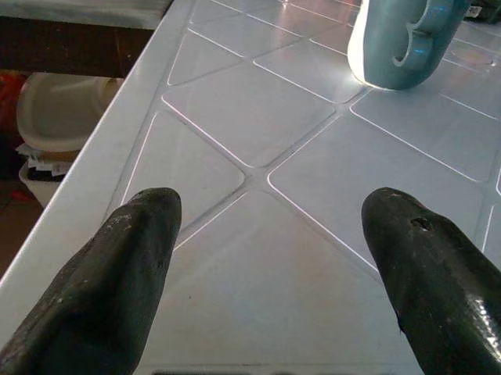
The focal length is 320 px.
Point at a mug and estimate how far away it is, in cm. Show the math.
Pixel: (407, 40)
Edge pixels: (348, 44), (448, 44)
Apparent size = 448 - 348 = 100 px
Physical size ~ 7.4 cm
Distance from the camera = focal length * physical size / apparent size = 320 * 7.4 / 100 = 23.7 cm
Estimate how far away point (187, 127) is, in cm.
19.4
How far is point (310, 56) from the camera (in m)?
0.31
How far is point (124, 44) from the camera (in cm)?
39.3
